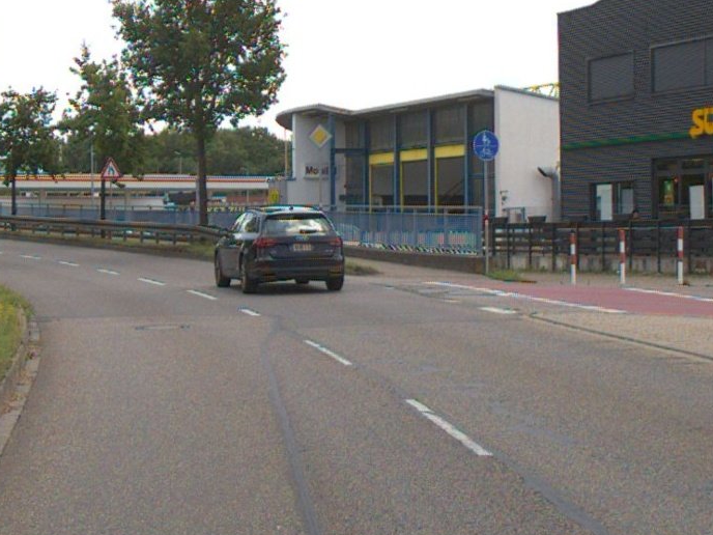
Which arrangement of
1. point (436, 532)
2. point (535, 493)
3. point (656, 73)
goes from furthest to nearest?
point (656, 73) → point (535, 493) → point (436, 532)

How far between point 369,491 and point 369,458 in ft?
4.02

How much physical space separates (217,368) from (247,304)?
11656mm

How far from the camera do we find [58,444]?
11.5 meters

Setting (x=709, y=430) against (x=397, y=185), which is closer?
(x=709, y=430)

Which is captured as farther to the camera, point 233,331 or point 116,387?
point 233,331

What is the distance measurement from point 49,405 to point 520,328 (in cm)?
879

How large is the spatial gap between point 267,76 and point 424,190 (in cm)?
2906

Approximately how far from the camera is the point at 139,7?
1899 inches

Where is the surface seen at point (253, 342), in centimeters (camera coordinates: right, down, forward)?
(-127, 87, 2058)

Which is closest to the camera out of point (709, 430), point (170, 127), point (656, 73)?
point (709, 430)

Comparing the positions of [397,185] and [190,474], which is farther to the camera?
[397,185]

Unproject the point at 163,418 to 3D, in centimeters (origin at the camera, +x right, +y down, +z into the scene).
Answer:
(-149, 110, 1282)

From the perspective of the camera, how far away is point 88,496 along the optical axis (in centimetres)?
933

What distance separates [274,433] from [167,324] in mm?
12513

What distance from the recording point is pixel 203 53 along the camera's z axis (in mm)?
47425

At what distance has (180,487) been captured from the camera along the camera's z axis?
31.5 ft

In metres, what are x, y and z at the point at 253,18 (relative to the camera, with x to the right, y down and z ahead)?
(-3.04, -6.96, 48.78)

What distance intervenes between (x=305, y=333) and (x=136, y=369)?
4.85m

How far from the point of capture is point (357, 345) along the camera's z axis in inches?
765

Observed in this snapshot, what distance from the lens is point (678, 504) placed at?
878 cm

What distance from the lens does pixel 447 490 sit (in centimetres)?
939

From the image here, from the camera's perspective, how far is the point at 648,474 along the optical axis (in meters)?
9.84
